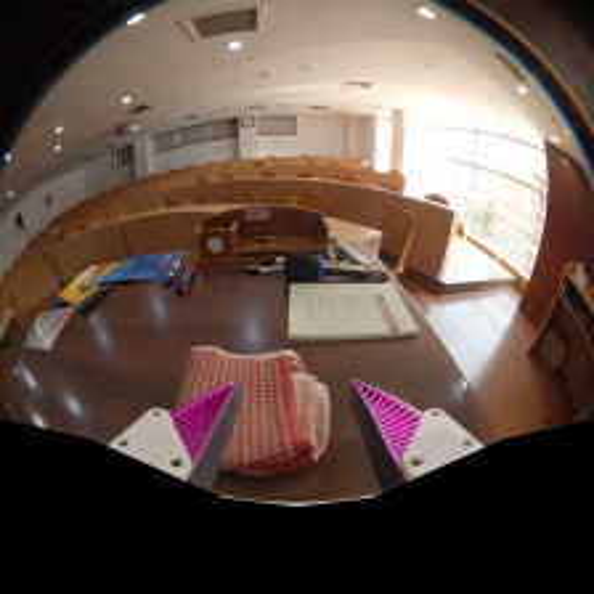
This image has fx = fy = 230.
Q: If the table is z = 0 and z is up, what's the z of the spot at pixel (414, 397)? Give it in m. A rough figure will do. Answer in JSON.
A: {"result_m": 0.00}
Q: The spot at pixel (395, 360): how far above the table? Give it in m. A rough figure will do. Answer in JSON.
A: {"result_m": 0.00}
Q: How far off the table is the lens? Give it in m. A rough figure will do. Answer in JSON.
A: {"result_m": 0.30}
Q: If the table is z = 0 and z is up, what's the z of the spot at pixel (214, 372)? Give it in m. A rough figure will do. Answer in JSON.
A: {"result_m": 0.04}
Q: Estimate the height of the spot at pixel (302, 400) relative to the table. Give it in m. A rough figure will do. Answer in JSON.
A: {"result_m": 0.04}
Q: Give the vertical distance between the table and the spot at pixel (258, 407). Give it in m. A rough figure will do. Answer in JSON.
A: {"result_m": 0.03}
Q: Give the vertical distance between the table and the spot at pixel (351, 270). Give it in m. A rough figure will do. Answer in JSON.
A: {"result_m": 0.03}
